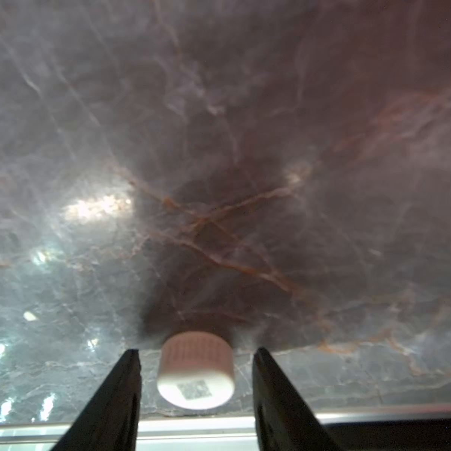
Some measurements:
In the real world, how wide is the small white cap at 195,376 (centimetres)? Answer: It measures about 2.8 centimetres.
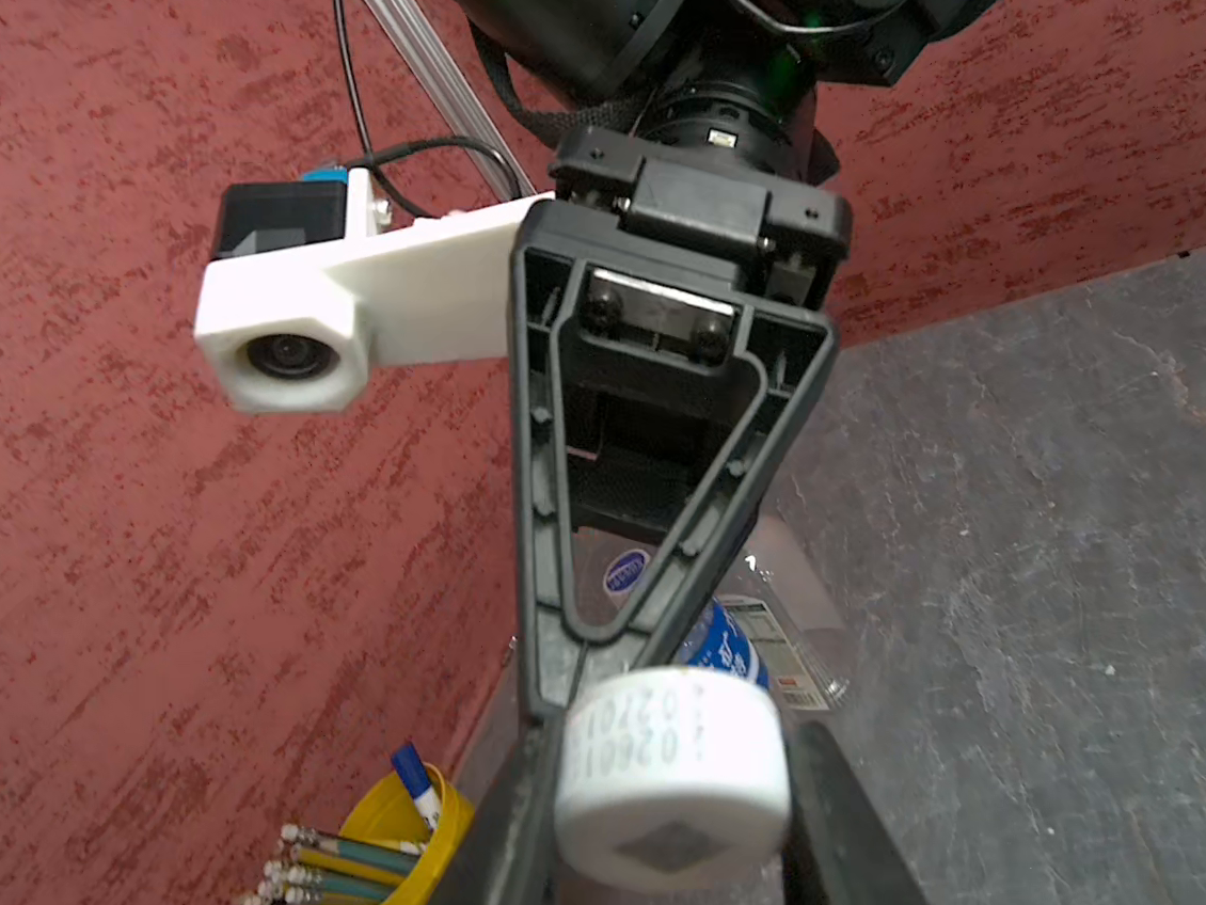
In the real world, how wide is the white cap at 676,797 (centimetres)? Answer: It measures about 2.5 centimetres.
